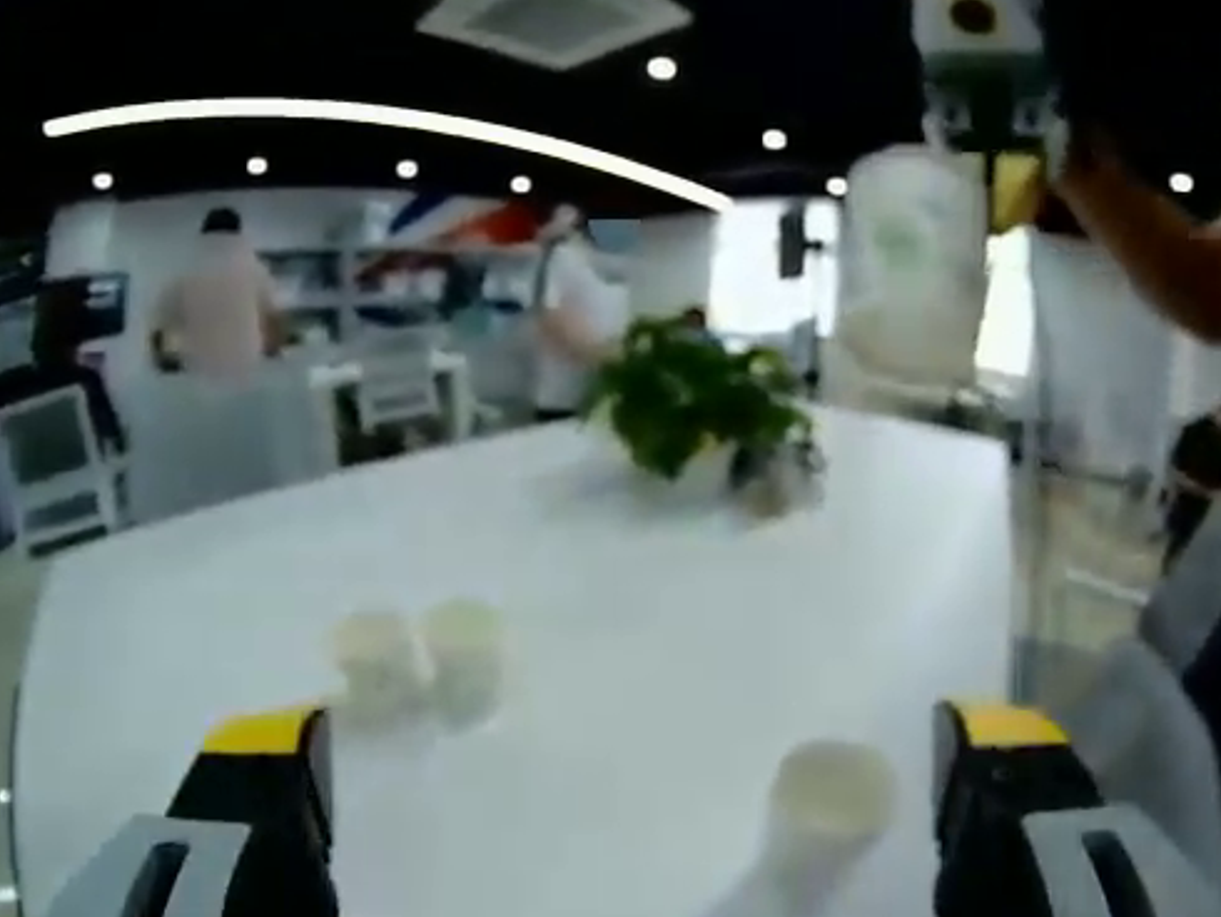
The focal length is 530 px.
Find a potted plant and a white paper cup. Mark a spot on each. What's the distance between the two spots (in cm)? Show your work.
Potted plant: at (676, 397), depth ≈ 77.8 cm
White paper cup: at (459, 631), depth ≈ 40.2 cm
Difference across the image ≈ 32.8 cm
Depth difference = 77.8 − 40.2 = 37.6 cm
Distance = √(difference across the image² + depth difference²) = √(32.8² + 37.6²) = 49.9 cm
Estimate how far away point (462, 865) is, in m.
0.270
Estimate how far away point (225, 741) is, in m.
0.077
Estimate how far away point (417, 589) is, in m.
0.611
